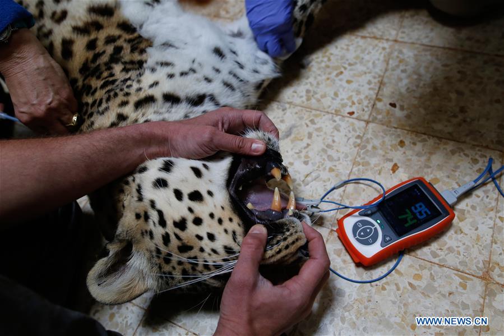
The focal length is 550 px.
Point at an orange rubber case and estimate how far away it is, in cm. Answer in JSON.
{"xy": [401, 242], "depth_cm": 65.7}
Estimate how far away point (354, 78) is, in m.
0.83
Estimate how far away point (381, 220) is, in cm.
68.0
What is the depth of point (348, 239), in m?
0.68
